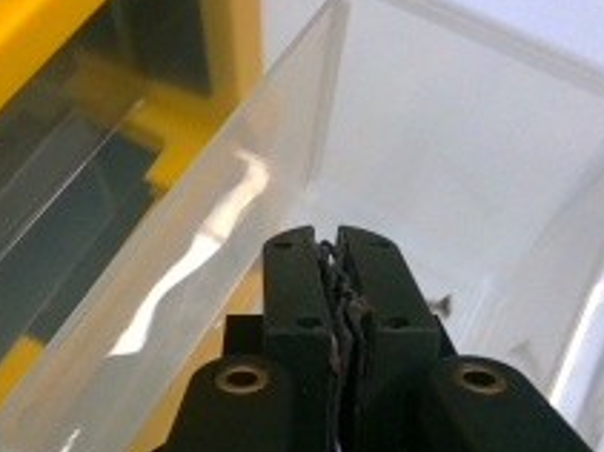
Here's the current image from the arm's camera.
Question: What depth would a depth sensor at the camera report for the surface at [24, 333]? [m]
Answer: 0.171 m

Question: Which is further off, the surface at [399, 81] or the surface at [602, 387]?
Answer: the surface at [602, 387]

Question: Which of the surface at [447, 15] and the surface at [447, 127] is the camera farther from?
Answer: the surface at [447, 127]

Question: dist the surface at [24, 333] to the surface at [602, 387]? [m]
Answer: 0.255 m

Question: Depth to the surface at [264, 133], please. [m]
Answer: 0.137 m

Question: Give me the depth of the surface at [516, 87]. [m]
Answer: 0.136 m

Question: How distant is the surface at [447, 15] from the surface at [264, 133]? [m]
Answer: 0.044 m

